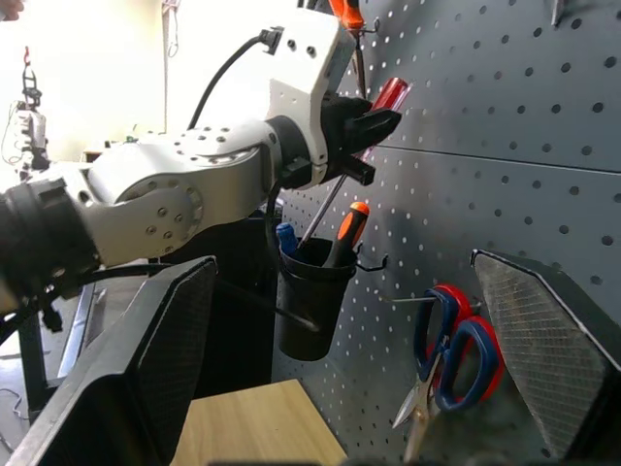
Input: Which of point (290, 17) and point (392, 371) is the camera farther from?
Output: Point (392, 371)
Input: What depth does the camera see point (152, 317) at?
Output: About 7.1 cm
Input: How far away from the viewer does point (185, 351) sit?
Output: About 8.0 cm
Input: Measure how far point (392, 371) and point (469, 426) are from each other.
Output: About 9.7 cm
Input: How far from point (185, 351) is point (290, 17)?
Output: About 22.9 cm
Input: For point (469, 426) and point (145, 325), how much farther from the camera is the first?
Output: About 22.8 cm
Input: Where along the depth axis is point (305, 269), counting from the camera?
Output: About 34.9 cm
Input: Measure point (145, 325) to point (305, 269), straight line.
Output: About 28.2 cm
